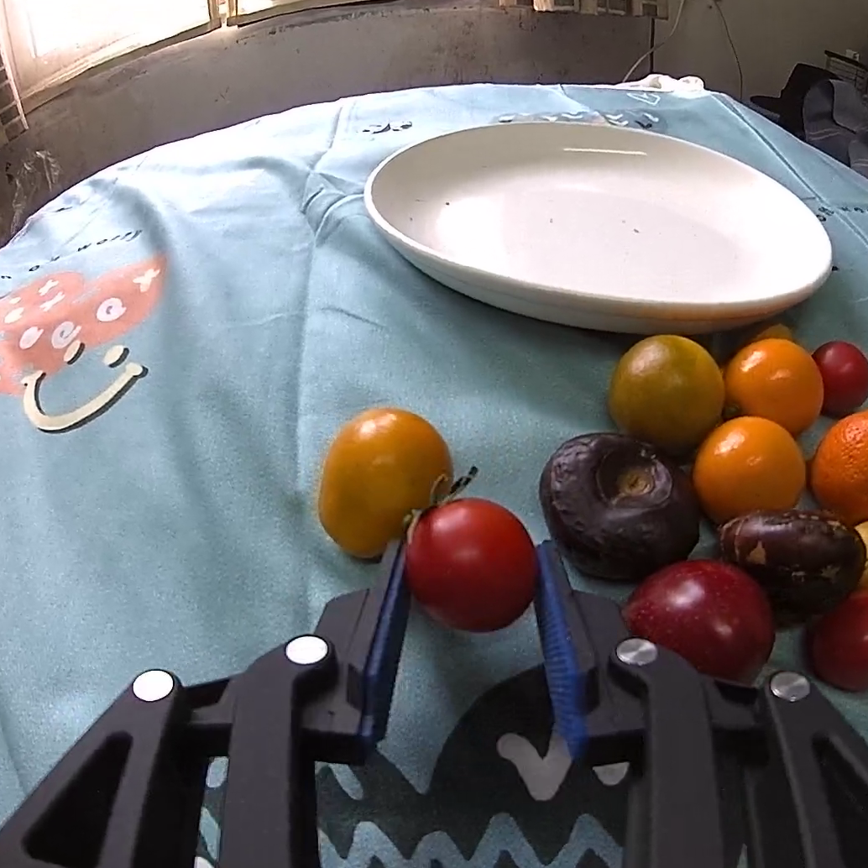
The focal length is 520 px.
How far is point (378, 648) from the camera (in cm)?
8.1
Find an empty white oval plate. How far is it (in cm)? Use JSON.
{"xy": [596, 227], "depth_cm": 26.9}
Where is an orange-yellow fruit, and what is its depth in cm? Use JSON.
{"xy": [382, 478], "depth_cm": 13.1}
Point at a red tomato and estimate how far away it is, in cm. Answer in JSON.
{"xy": [470, 564], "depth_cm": 10.3}
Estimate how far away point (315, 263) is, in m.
0.251
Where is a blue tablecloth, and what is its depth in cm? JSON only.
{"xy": [134, 478], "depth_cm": 16.1}
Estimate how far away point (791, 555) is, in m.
0.102
